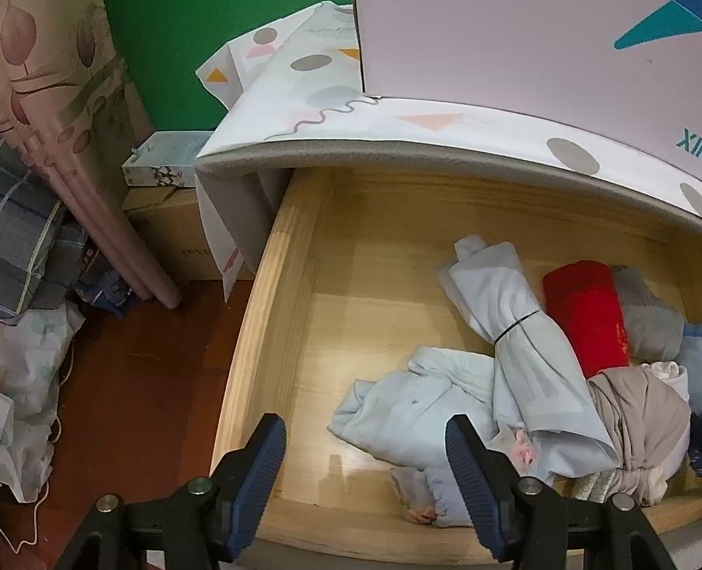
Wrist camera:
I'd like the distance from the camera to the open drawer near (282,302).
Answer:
About 213 mm
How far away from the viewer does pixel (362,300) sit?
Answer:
About 274 mm
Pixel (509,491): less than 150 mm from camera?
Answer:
Yes
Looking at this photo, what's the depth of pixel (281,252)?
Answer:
About 213 mm
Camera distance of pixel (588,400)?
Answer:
About 149 mm
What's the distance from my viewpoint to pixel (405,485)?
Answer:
About 159 mm
